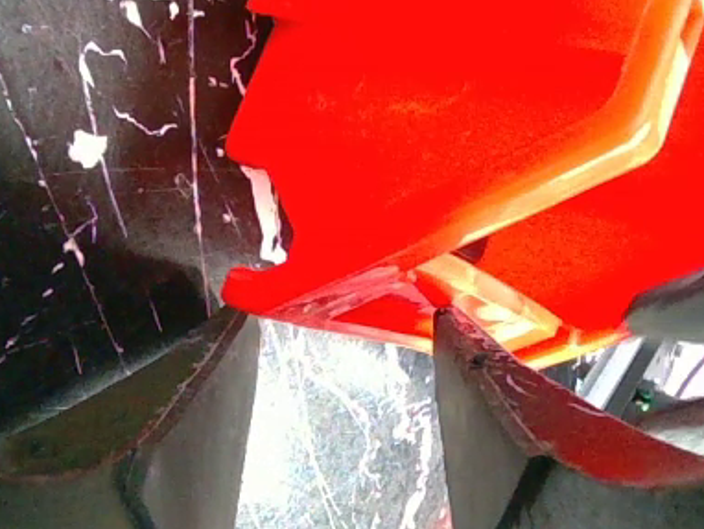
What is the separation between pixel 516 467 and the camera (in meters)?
0.080

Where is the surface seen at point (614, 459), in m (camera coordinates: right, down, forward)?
(0.026, 0.019, 0.072)

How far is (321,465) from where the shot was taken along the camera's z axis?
0.666 feet

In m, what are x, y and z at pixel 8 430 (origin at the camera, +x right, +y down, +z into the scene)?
(-0.057, 0.027, 0.120)

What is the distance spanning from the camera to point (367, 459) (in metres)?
0.223

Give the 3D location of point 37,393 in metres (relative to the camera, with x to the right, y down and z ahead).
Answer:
(-0.053, 0.022, 0.122)

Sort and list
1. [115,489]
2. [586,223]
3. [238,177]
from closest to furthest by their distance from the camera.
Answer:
[115,489] < [238,177] < [586,223]

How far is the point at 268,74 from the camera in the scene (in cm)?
13.0

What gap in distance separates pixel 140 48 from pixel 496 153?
2.43 inches

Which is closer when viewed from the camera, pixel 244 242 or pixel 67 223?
pixel 67 223

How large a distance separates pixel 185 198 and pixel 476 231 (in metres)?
0.060

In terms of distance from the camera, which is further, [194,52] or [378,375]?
[378,375]

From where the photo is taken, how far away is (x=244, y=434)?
0.451ft

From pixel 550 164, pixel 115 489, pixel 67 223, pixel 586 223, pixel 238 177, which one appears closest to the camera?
pixel 115 489

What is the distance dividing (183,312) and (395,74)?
0.065 m

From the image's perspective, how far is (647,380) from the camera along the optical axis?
470 millimetres

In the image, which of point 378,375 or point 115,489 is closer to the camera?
point 115,489

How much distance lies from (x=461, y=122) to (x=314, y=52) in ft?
0.110

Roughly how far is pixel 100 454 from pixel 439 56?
7.3 cm

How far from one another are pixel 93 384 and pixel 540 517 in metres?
0.089

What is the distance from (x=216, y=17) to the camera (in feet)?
0.422

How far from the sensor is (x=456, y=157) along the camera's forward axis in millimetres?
105

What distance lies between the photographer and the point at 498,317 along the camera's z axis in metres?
0.163
